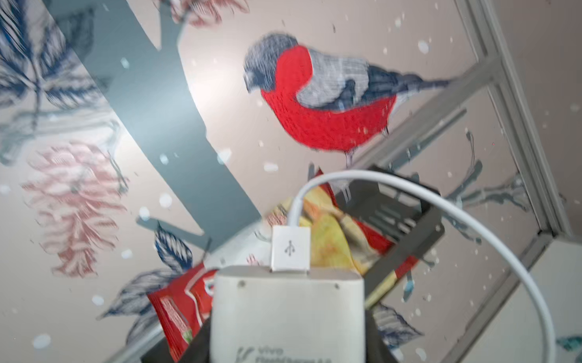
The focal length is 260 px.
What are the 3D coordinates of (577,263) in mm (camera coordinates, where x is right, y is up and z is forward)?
(579, -156, 555)

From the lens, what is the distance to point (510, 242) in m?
0.656

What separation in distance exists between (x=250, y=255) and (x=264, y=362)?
24.9 centimetres

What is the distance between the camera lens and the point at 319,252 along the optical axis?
328 mm

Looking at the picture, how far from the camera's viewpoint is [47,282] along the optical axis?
33.1 cm

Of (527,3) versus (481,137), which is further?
(481,137)

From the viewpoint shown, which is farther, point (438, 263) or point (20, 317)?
point (438, 263)

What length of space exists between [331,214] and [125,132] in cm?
29.7

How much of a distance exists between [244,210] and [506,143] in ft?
2.075

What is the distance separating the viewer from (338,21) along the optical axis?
1.544 feet

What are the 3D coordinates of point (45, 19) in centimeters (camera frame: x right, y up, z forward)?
(-30.9, 19.1, 32.2)

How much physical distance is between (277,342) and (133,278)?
37.3 cm

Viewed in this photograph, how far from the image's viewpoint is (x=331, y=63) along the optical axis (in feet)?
1.541

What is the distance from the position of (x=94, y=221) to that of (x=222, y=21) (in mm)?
325

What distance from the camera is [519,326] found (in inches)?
20.44

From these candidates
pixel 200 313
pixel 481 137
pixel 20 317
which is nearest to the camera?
pixel 200 313

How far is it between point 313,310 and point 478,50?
70.4cm

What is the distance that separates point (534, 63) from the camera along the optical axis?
1.733 ft

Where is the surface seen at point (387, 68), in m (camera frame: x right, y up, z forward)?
(0.184, 0.204, 0.511)

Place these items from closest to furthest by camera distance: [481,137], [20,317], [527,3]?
[20,317], [527,3], [481,137]

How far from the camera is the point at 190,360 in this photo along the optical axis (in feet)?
0.244

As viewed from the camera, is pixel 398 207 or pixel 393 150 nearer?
pixel 398 207

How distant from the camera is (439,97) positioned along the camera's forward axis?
552 millimetres
